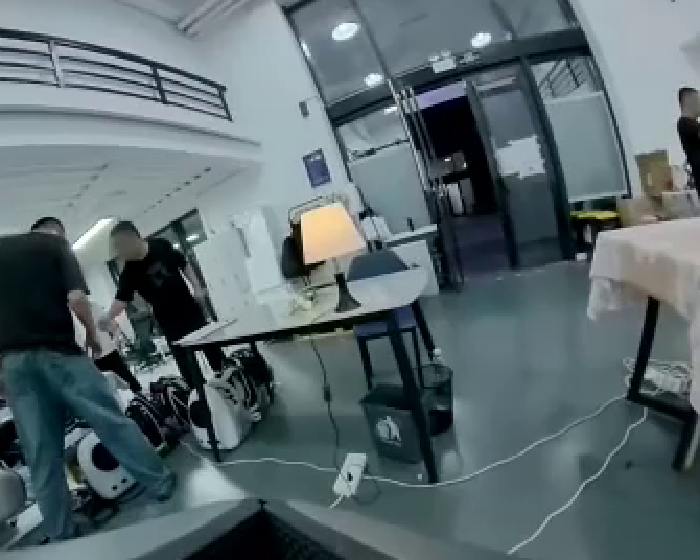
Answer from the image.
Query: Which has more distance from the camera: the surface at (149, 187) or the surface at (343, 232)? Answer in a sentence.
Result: Of the pair the surface at (343, 232) and the surface at (149, 187), the one farther out is the surface at (149, 187).
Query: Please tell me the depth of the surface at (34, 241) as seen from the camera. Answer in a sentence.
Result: Along the camera's viewing axis, the surface at (34, 241) is 0.97 m out.
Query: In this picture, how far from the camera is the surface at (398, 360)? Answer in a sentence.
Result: From the lens, the surface at (398, 360) is about 1.10 m away.
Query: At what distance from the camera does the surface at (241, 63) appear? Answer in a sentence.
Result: Measured from the camera, the surface at (241, 63) is 4.20 m away.
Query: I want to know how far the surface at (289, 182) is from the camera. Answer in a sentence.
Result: The surface at (289, 182) is at a depth of 4.35 m.
